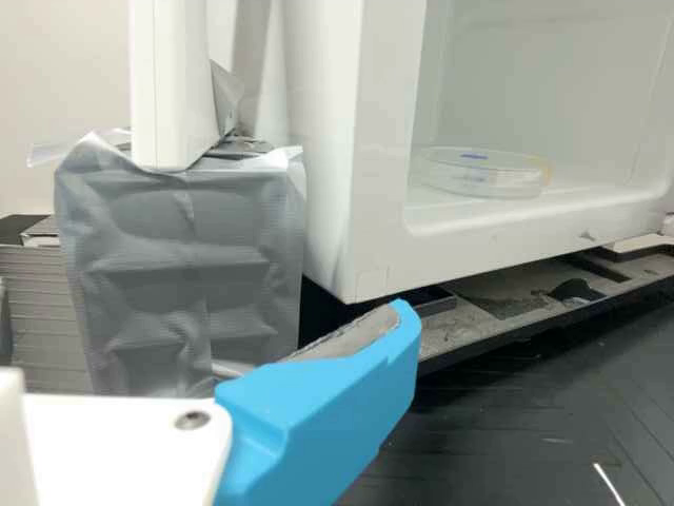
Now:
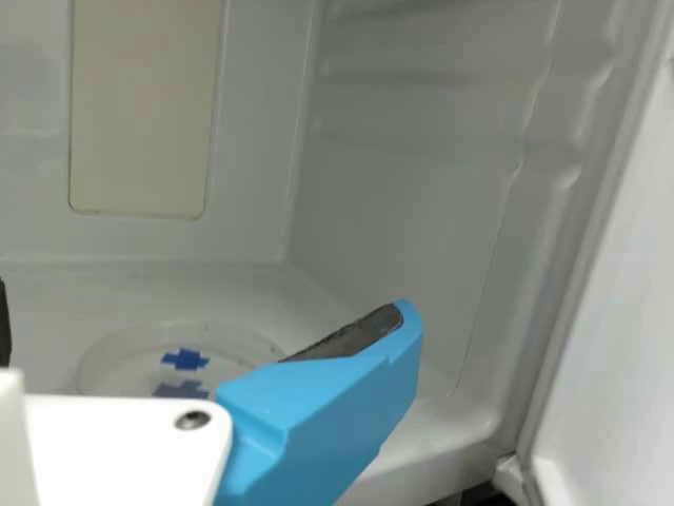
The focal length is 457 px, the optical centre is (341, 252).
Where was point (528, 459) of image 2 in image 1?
out of view
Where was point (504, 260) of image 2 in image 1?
[669, 74]
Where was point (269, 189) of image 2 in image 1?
[422, 80]
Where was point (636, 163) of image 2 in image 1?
out of view
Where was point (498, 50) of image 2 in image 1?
out of view
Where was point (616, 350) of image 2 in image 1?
out of view
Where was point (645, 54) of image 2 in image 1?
out of view
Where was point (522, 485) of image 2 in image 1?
out of view
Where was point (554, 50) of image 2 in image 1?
out of view
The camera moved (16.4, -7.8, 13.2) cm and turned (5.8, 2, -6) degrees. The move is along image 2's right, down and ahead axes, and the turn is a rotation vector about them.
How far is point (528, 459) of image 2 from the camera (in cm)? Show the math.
Same point in image 1: out of view, so can't triangulate
Estimated depth ≈ 22.1 cm
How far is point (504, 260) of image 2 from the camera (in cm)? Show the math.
Same point in image 1: (669, 74)
Lens distortion: small
Without the rotation = (669, 74) rotated by (-5.8, -2, 6) degrees = (650, 161)
Disparity in x = 650 − 504 = 146 px
Pixels from centre = 650 − 341 = 309 px
Depth = (focal length × move right − pixels from centre × move ahead) / disparity = (457 × 16.4 − 309 × 13.2) / 146 = (7494.8 − 4078.8) / 146 = 3416 / 146 = 23.4 cm
